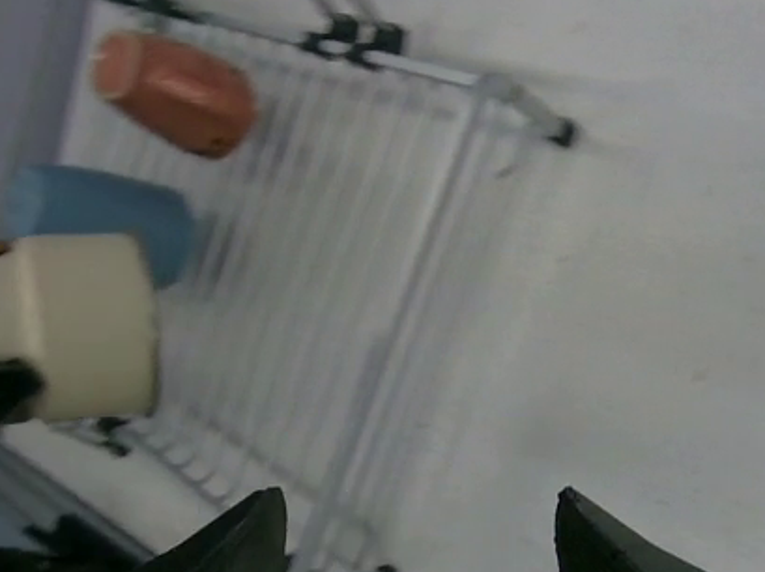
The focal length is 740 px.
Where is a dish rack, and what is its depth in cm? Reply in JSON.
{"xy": [346, 221], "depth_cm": 51.3}
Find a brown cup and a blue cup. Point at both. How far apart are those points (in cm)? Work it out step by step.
Brown cup: at (193, 100), depth ~ 44.8 cm
Blue cup: at (53, 199), depth ~ 45.5 cm
Offset in the image plane ~ 10.7 cm
Depth offset = 45.5 - 44.8 = 0.7 cm
Total distance = sqrt(offset in the image plane**2 + depth offset**2) = sqrt(10.7**2 + 0.7**2) = 10.7 cm
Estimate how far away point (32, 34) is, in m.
0.702
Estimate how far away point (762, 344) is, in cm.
36.5
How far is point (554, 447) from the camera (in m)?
0.423
